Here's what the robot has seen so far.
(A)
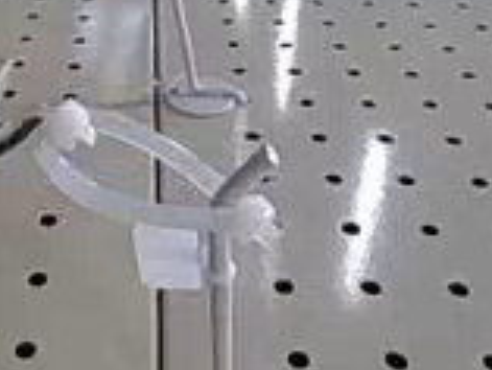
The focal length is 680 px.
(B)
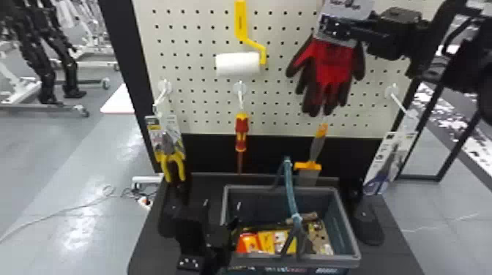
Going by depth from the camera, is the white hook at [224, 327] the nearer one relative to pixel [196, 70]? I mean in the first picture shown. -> yes
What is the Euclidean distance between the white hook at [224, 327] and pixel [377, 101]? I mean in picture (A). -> around 209 mm
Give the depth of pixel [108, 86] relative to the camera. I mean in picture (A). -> around 328 mm
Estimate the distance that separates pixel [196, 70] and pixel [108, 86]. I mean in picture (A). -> around 47 mm
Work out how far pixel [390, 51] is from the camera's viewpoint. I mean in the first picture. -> around 379 mm
